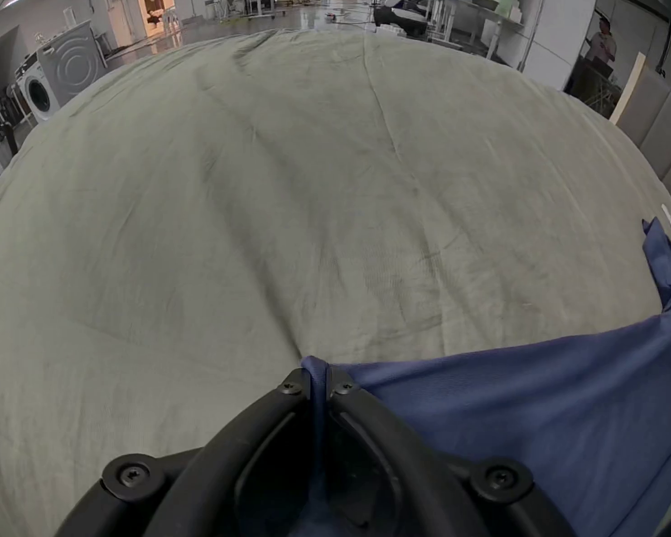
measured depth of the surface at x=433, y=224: 0.179 m
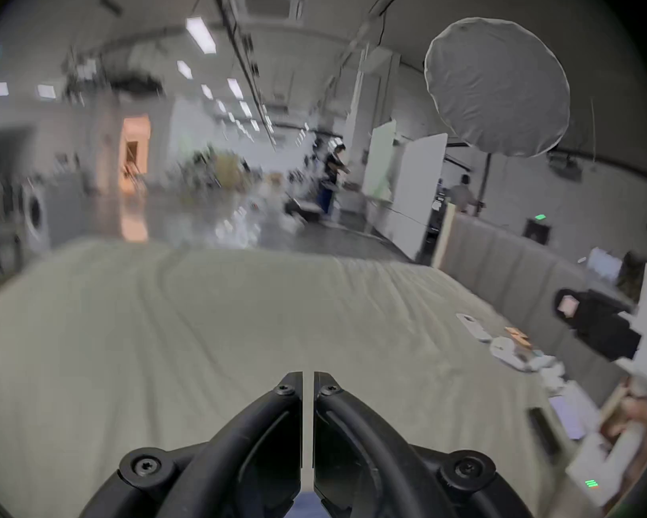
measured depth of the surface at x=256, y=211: 4.331 m
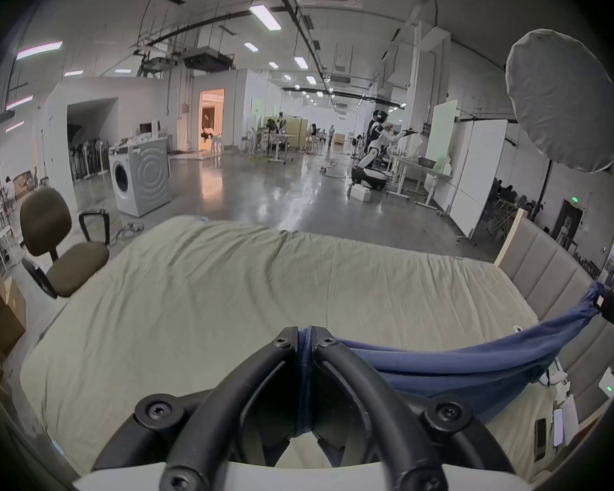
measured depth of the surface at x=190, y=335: 0.425 m
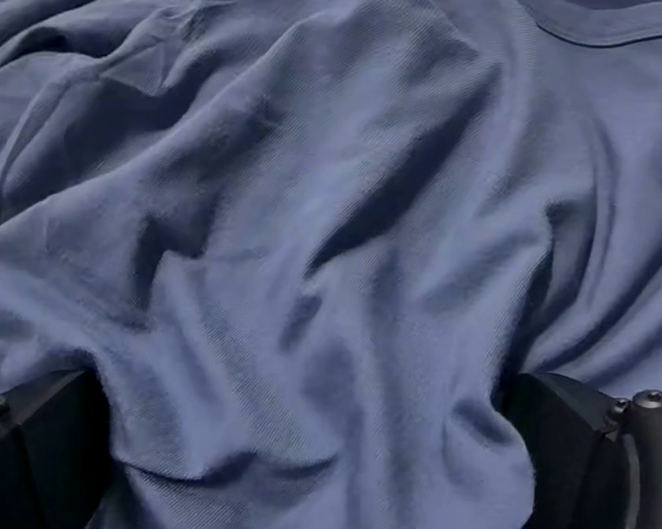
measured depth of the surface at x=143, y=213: 0.109 m
